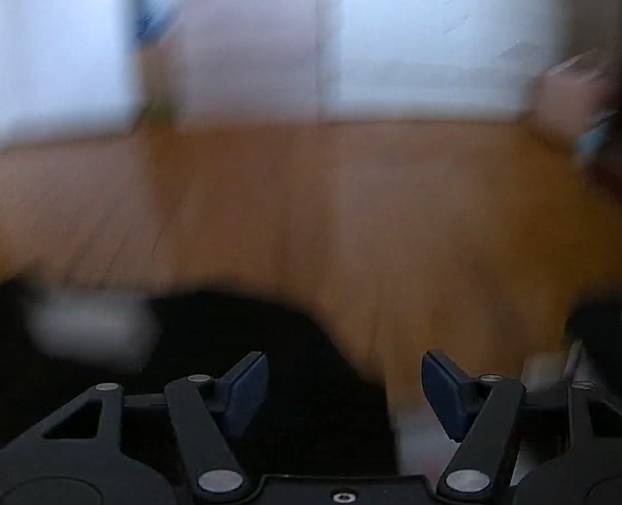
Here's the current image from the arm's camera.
Distance from camera: which is greater, the point at 46,272 or the point at 212,89?
=> point at 212,89
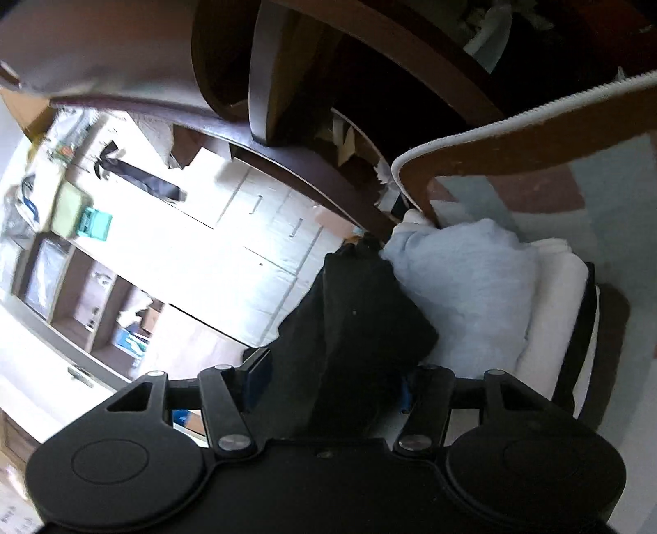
Distance from camera: which is greater, the point at 312,253 or the point at 416,507?
=> point at 312,253
